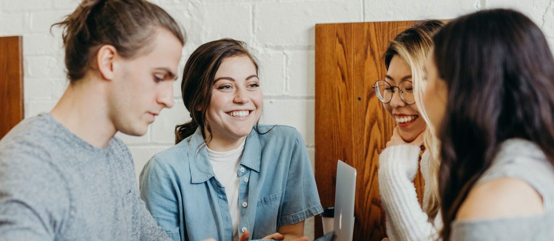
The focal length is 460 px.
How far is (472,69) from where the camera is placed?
0.67 meters

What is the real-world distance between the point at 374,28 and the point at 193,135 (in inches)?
27.0

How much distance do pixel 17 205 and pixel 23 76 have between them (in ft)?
4.24

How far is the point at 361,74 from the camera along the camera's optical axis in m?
1.53

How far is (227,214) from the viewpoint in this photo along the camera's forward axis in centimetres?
132

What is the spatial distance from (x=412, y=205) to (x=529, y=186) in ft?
1.57

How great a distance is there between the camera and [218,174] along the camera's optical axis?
1355 mm

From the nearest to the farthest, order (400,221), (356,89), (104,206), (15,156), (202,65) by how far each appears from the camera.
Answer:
(15,156), (104,206), (400,221), (202,65), (356,89)

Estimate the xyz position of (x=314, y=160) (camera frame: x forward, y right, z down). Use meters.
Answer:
(1.58, 0.13, 0.14)

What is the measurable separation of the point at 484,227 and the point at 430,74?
288 mm

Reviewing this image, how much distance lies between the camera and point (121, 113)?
834 millimetres

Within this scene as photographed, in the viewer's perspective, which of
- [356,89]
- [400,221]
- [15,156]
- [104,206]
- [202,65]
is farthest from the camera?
[356,89]

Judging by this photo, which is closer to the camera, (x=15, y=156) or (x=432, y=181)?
(x=15, y=156)

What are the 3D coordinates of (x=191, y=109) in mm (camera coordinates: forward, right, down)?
(1347, -252, -33)

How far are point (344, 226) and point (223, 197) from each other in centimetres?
42

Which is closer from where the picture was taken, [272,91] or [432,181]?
[432,181]

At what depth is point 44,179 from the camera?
71 centimetres

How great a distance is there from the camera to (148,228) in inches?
40.8

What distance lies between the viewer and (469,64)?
67 centimetres

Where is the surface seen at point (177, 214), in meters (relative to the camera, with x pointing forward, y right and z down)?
(1.32, -0.29, 0.27)

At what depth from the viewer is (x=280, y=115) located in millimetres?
1599

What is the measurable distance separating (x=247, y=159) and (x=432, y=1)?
0.79m

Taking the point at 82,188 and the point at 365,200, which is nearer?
the point at 82,188
